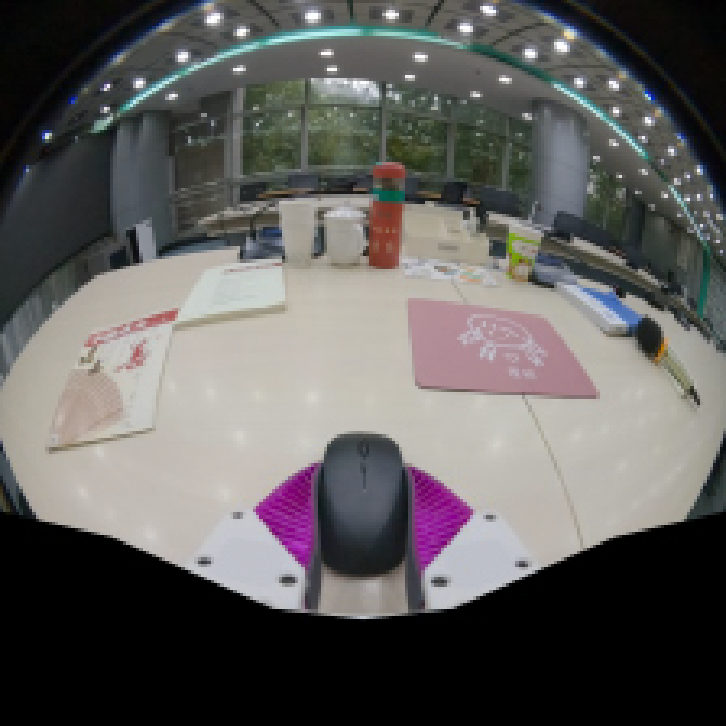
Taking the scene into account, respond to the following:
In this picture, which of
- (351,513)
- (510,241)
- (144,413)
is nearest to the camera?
(351,513)

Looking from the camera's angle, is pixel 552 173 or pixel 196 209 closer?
pixel 552 173

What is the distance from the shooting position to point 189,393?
259 mm

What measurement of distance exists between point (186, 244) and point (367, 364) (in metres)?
5.283

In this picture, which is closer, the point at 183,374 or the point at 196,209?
the point at 183,374

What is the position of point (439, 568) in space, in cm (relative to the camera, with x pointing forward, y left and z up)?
(6.8, -2.4, -6.5)

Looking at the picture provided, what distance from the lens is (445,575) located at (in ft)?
0.211

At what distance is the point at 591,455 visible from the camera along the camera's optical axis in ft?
0.670

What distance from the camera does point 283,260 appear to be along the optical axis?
59.8 centimetres

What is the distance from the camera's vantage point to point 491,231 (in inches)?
62.29

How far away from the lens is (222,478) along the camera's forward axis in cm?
18.9

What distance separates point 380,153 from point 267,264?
496.9 centimetres

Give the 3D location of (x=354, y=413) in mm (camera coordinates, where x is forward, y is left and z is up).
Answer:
(254, 8, -46)

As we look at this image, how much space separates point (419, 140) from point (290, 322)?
543.4 centimetres

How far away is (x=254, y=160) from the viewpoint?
3.795 meters

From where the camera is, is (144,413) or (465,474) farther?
(144,413)

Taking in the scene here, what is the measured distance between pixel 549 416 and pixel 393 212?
45.1 cm

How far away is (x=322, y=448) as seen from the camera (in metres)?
0.221

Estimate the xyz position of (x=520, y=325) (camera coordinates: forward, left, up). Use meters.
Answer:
(0.400, -0.249, 0.058)

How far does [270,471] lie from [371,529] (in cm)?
10.5

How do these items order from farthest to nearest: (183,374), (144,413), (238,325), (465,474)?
(238,325), (183,374), (144,413), (465,474)

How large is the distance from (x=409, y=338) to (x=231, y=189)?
5.219 m

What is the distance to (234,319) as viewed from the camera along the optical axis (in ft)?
1.263
